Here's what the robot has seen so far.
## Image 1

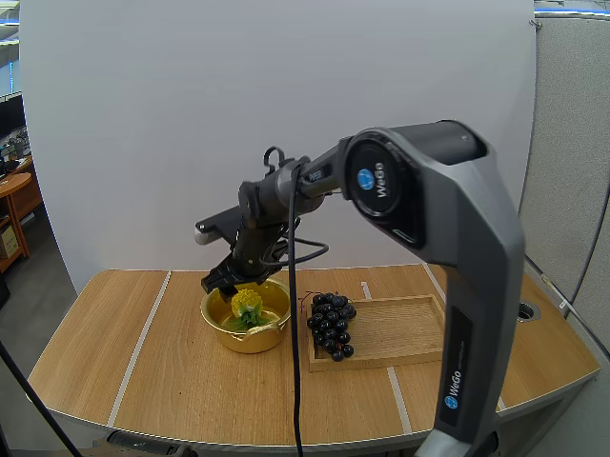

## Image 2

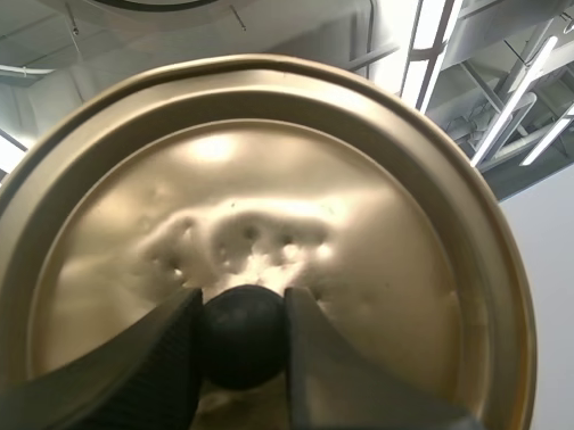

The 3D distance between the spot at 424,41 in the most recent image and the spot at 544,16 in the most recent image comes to 0.90 m.
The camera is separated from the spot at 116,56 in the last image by 1.87 m.
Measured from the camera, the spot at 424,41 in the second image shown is 1.70 m away.
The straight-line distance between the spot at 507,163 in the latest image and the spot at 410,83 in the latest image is 2.37 m.
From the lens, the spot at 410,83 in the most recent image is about 1.96 m away.
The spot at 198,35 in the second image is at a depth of 1.74 m.
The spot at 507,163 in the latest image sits 3.87 m from the camera.
